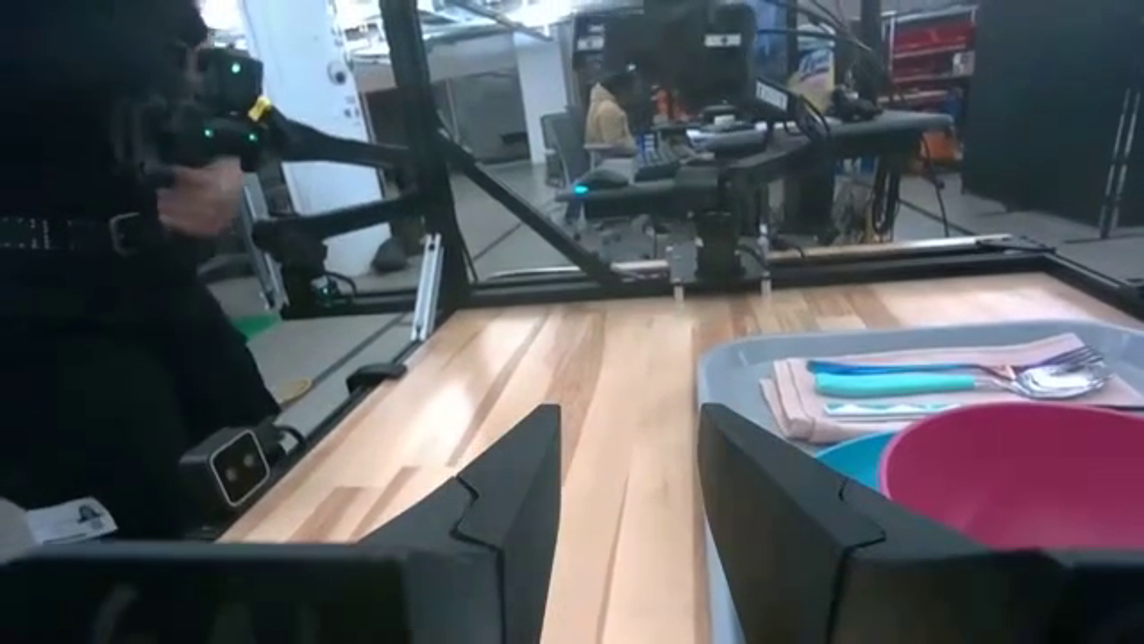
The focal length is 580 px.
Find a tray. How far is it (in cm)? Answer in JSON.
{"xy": [737, 364], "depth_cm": 51.4}
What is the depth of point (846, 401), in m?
0.43
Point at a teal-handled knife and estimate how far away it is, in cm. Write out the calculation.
Position in the image: (876, 385)
Edges: (816, 387), (977, 384)
Size in the image = √((977 − 816)² + (387 − 384)²) = 161 px
True size ≈ 11.5 cm
Depth = focal length × true size ÷ size in the image = 580 × 11.5 ÷ 161 = 41.4 cm
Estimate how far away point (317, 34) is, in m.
3.83
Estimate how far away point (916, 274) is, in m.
0.70
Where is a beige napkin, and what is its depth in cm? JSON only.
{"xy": [796, 403], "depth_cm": 43.0}
